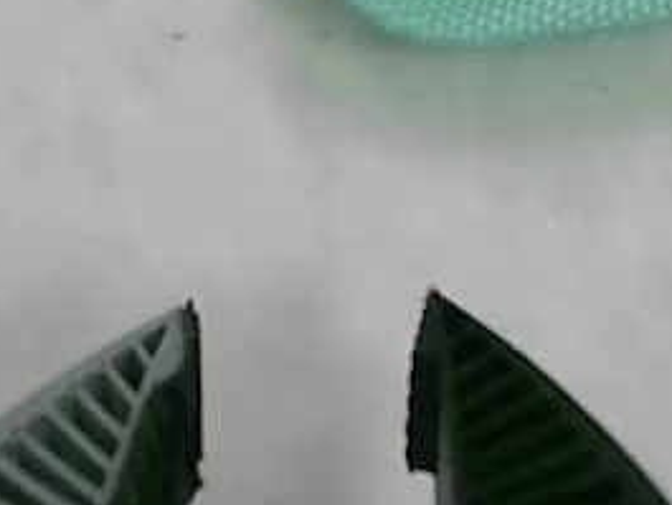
* **pixel <445, 118> distance from viewpoint:** 18 centimeters
* **pixel <100, 135> distance from viewpoint:** 18 centimeters
* **pixel <376, 100> distance from viewpoint:** 18 centimeters
